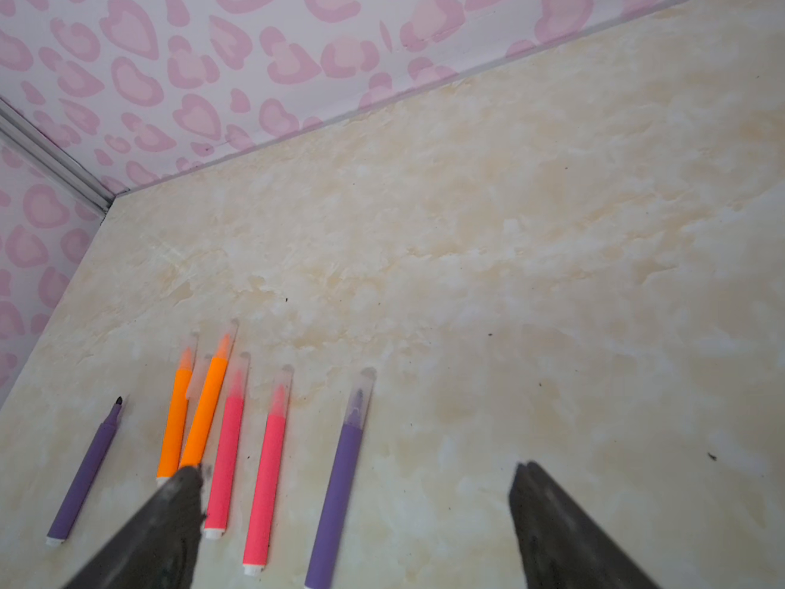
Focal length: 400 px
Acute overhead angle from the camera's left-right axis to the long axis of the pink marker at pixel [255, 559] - 90°
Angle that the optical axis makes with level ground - 54°
